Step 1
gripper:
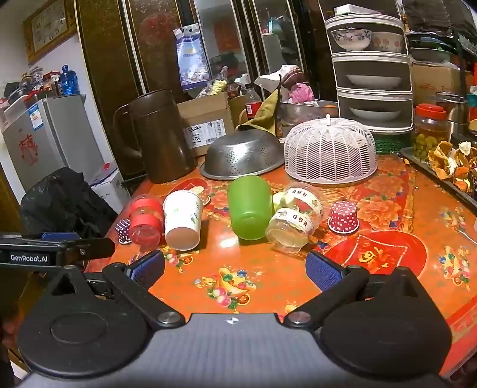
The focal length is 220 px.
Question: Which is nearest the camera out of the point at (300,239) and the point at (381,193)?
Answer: point at (300,239)

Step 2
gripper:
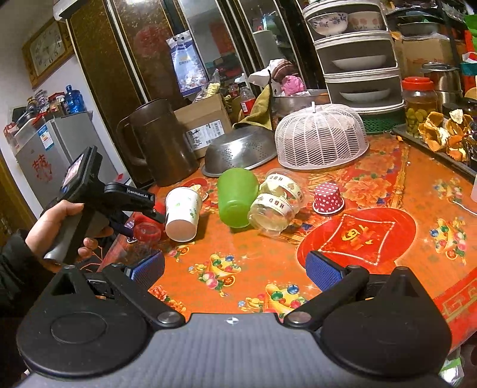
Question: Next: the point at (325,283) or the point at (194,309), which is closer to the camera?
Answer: point at (325,283)

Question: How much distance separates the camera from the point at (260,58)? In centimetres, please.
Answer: 106.3

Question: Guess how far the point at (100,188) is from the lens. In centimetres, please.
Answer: 26.6

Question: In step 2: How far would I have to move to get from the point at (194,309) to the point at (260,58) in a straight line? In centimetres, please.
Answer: 124.6

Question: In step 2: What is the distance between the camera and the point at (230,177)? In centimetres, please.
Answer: 36.5

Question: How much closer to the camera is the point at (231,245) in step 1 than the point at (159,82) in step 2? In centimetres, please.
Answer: 74.7

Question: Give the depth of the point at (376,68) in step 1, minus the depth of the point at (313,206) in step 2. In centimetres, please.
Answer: 8.0

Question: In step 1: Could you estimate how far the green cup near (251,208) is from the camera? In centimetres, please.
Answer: 31.0

